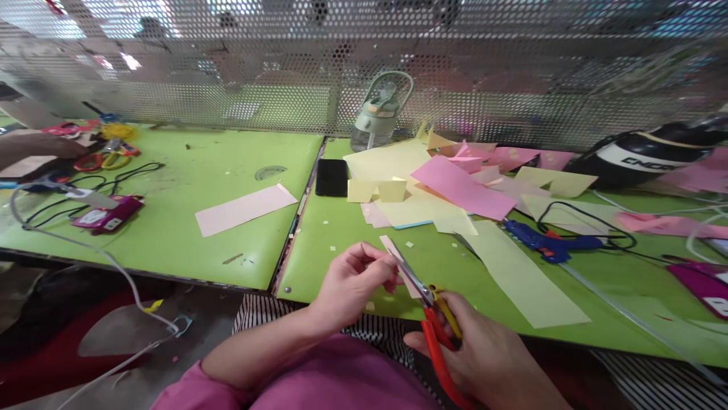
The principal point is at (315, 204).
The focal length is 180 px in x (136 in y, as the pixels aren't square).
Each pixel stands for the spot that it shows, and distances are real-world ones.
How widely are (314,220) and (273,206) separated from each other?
9.3 centimetres

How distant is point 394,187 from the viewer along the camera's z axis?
37.9 centimetres

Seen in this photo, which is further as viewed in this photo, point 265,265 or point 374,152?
point 374,152

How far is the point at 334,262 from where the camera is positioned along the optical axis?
210mm

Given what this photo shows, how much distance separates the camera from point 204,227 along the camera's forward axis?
1.143 feet

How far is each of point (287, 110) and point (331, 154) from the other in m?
0.408

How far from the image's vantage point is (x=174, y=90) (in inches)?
35.14

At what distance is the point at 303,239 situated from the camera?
33.4 cm

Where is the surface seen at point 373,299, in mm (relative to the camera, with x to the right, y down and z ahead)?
(86, 186, 265)

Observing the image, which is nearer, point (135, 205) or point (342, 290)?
point (342, 290)

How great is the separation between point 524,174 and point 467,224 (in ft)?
0.858

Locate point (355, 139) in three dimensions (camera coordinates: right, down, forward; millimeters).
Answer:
(115, -242, 510)

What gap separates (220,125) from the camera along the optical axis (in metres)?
0.648

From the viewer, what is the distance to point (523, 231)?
13.16 inches

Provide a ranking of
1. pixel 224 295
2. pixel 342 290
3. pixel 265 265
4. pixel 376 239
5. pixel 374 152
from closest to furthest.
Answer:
pixel 342 290, pixel 265 265, pixel 376 239, pixel 374 152, pixel 224 295

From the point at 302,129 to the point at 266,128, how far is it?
4.93 inches

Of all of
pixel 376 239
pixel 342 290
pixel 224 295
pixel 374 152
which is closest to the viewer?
pixel 342 290

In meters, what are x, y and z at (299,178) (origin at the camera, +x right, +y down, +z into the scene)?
(-0.038, -0.082, 0.446)

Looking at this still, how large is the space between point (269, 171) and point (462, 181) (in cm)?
44.9

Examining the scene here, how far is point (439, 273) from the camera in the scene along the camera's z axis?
290 mm

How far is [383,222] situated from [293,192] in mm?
211

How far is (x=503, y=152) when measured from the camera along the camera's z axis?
468 mm
